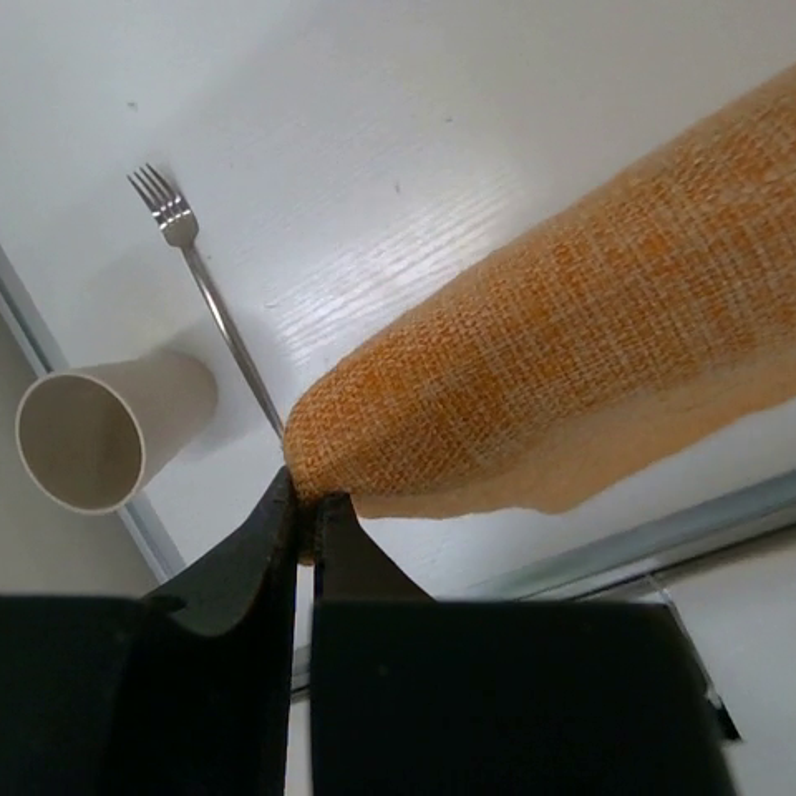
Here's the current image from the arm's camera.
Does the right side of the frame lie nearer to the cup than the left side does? no
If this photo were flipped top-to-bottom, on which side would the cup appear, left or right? left
